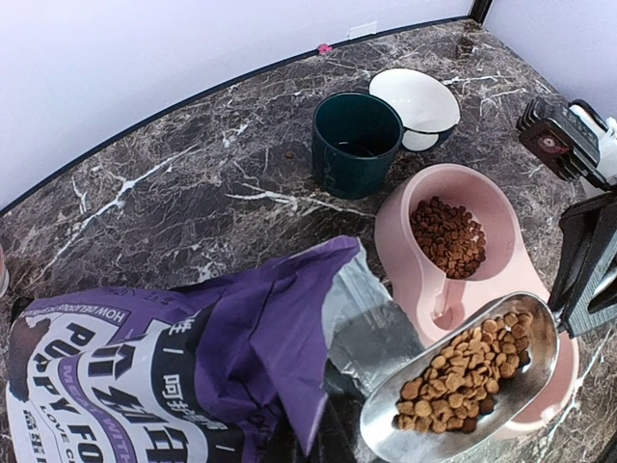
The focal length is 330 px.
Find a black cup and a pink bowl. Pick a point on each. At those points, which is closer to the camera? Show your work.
Black cup: at (357, 125), depth ≈ 34.8 cm
Pink bowl: at (436, 301), depth ≈ 26.9 cm
Depths: 26.9 < 34.8
Closer to the camera: pink bowl
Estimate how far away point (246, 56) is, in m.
0.44
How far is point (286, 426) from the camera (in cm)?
7.2
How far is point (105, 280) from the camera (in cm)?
32.0
